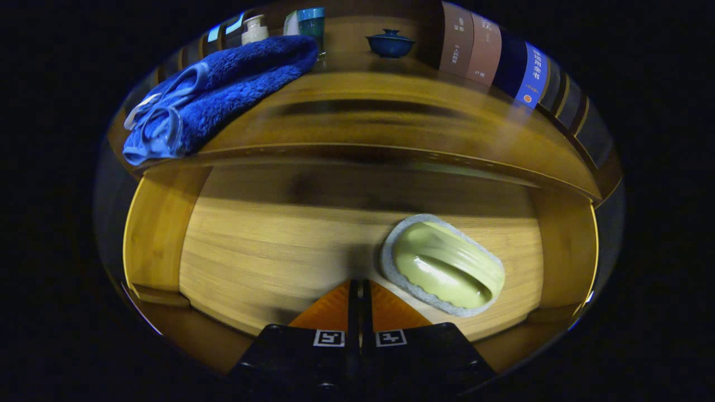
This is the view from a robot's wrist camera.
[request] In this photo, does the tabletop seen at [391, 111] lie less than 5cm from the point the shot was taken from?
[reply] No.
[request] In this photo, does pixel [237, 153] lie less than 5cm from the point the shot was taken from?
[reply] No.
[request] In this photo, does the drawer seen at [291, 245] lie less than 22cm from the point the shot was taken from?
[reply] Yes.
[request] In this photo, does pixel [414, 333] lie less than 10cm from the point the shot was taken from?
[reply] Yes.
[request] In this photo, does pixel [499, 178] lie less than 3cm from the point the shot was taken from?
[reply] No.
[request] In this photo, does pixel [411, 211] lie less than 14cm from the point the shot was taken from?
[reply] No.
